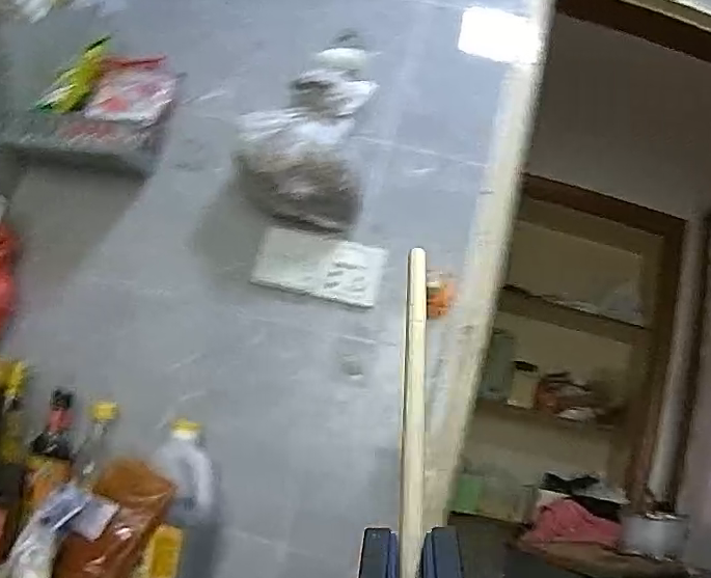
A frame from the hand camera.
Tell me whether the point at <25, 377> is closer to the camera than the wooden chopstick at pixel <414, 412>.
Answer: No.
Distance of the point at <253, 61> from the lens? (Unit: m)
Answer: About 0.993 m.
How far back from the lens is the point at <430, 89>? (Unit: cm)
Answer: About 96.5 cm.
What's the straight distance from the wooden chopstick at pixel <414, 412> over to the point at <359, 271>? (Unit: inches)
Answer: About 29.4 in.
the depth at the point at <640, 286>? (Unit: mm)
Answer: About 2210 mm.
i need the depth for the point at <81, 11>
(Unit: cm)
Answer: About 99.1 cm.
